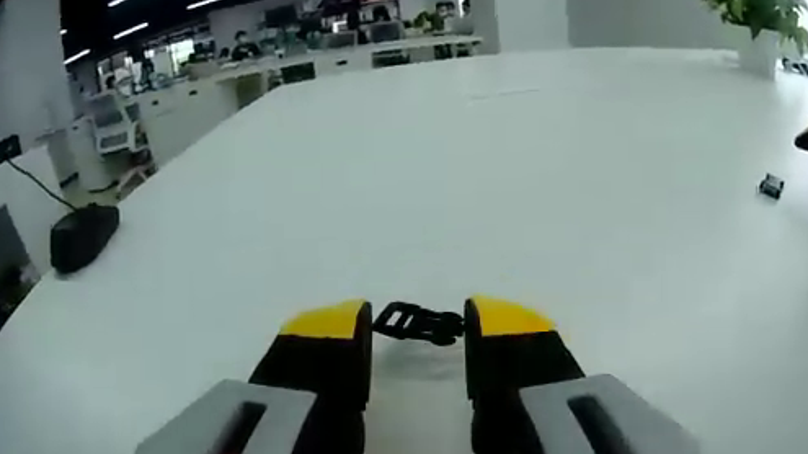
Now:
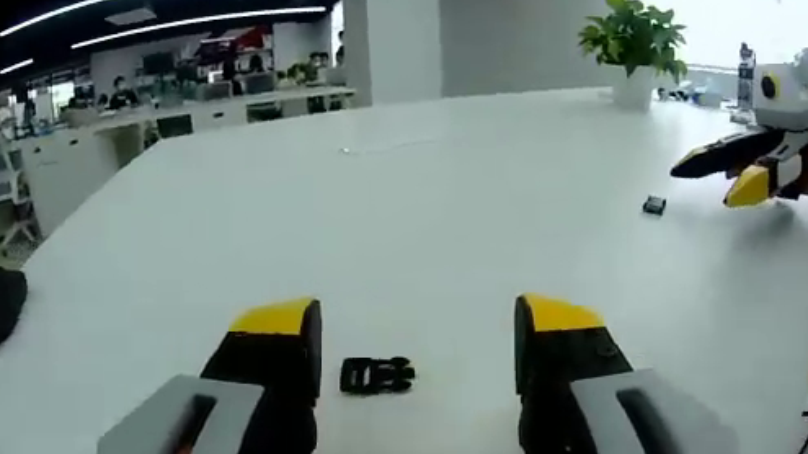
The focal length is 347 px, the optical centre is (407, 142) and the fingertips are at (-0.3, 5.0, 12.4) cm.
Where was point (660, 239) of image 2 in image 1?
[774, 222]
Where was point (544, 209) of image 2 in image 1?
[652, 173]
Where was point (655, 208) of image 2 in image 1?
[772, 189]
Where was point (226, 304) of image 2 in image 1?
[310, 251]
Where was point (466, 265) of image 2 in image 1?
[555, 225]
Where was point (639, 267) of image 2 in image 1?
[748, 250]
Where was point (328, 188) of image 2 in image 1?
[431, 132]
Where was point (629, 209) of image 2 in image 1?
[742, 187]
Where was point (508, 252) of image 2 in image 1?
[605, 217]
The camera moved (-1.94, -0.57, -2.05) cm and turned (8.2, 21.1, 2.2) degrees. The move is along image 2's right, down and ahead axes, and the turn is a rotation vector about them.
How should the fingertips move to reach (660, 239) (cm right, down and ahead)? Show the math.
Match in image 1: (774, 222)
Lens distortion: too large to triangulate
Depth by eye ≈ 20.7 cm
Right of the camera ≈ 19.5 cm
Down from the camera ≈ 7.4 cm
Offset = (right, down, depth) − fingertips = (19.5, 7.4, 20.7) − (-0.3, 5.0, 12.4) = (19.8, 2.4, 8.3) cm
Would closing now pinch that exact spot? no
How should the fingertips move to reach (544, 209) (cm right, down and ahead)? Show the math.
Match in image 1: (652, 173)
Lens distortion: too large to triangulate
Depth by eye ≈ 28.9 cm
Right of the camera ≈ 12.2 cm
Down from the camera ≈ 6.0 cm
Offset = (right, down, depth) − fingertips = (12.2, 6.0, 28.9) − (-0.3, 5.0, 12.4) = (12.5, 1.0, 16.5) cm
Would closing now pinch that exact spot? no
